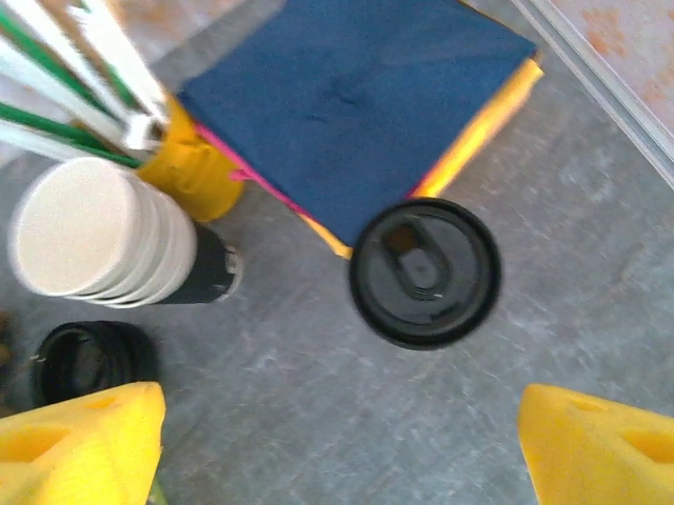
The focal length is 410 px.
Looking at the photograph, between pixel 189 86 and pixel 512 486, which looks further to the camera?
pixel 189 86

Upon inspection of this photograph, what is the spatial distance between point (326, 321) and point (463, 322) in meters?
0.161

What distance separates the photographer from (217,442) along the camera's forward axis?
1.187ft

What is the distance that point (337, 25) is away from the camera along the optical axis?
33.9 cm

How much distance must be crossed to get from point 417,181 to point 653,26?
22.9 centimetres

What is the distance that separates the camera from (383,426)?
32.9 centimetres

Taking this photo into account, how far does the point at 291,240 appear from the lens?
384mm

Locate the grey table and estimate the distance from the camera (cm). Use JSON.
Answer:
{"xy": [590, 317], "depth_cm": 30.7}

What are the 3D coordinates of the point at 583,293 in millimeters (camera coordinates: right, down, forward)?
(185, 33, 311)

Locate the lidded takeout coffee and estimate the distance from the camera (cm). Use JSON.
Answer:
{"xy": [424, 270], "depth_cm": 22.7}

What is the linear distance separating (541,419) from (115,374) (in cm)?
34.2

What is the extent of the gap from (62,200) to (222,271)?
0.433 feet

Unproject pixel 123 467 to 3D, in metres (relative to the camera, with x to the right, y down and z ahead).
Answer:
(-0.042, 0.042, 0.078)

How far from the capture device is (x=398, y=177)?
298mm

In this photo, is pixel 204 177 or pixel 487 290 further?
pixel 204 177

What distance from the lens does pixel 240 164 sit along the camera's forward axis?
13.04 inches

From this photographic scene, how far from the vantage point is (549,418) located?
0.266ft

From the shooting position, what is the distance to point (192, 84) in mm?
334

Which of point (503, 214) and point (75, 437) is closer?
point (75, 437)
